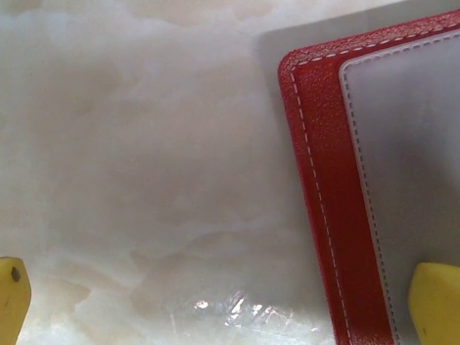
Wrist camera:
<question>Tell me how to nudge the arm so it's aiming right at the red wallet. Reply in plain English.</question>
<answer>4.5 cm right and 3.8 cm up.</answer>
<question>The red wallet — how far ahead of the fingertips along the approach axis? Reply in plain English.</question>
<answer>1.4 cm in the pointing direction.</answer>
